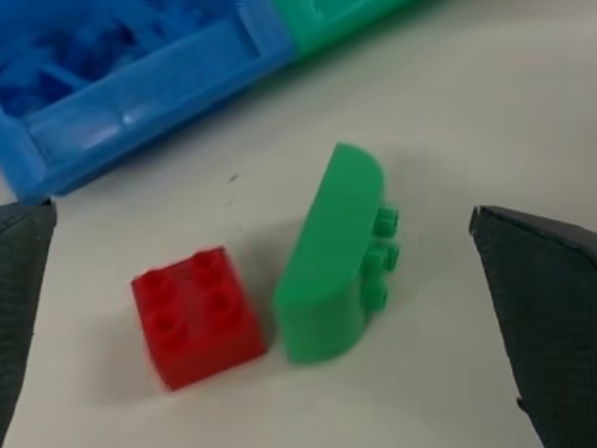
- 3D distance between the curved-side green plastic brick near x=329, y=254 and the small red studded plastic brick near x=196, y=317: 43 mm
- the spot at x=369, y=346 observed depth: 184 mm
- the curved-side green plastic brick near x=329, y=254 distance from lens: 180 mm
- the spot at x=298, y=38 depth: 243 mm
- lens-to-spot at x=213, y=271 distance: 187 mm
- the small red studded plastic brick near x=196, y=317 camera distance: 183 mm
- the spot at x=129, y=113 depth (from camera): 221 mm
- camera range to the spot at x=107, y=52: 285 mm
